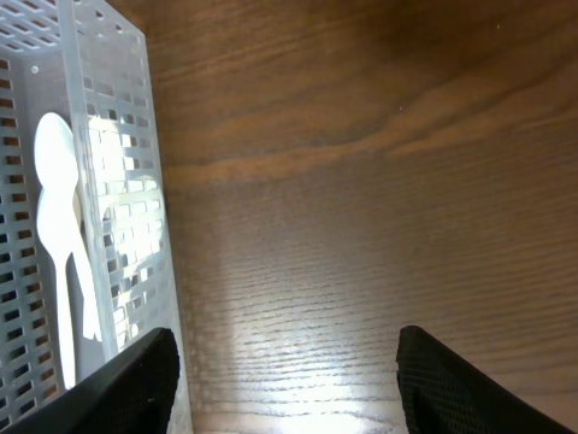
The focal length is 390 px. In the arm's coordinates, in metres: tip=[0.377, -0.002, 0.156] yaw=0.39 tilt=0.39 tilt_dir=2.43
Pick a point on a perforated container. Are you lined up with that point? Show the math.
Perforated container: at (7, 60)
Spot straight below the gripper: (327, 247)
Gap right in the image ≈ -0.234 m
Gap up in the image ≈ 0.131 m
Image right, in the arm's axes = (cos(yaw), sin(yaw)) = (cos(0.39), sin(0.39)) = (0.925, 0.380)
Image up, in the arm's axes = (-sin(yaw), cos(yaw)) = (-0.380, 0.925)
Move = gap right × image right + gap up × image up = -0.234 × (0.925, 0.380) + 0.131 × (-0.380, 0.925) = (-0.266, 0.032) m
Target = tip + move = (0.377, -0.002) + (-0.266, 0.032) = (0.111, 0.030) m
Length of the move = √((-0.266)² + 0.032²) = 0.268 m
Lined up (within 0.02 m)? 0.268 ≥ 0.02, so no
